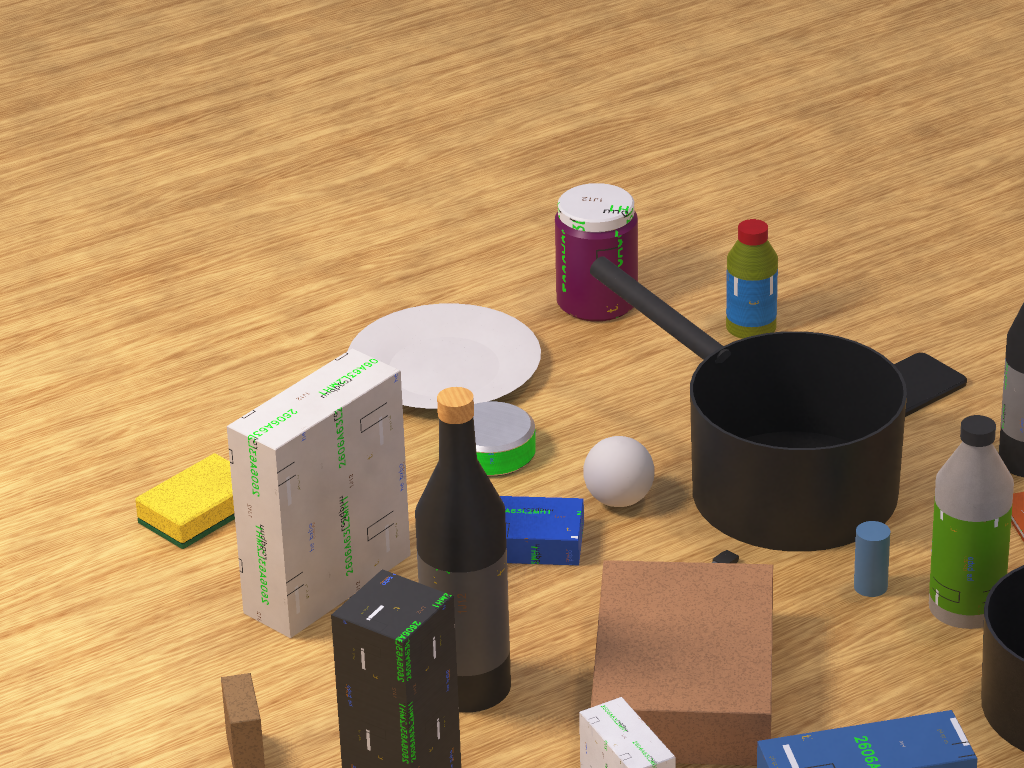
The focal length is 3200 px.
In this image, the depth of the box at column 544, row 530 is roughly 10 ft.
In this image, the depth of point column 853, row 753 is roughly 8 ft.
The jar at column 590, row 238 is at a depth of 11 ft.
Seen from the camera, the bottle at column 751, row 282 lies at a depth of 11 ft.
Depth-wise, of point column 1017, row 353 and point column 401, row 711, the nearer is point column 401, row 711.
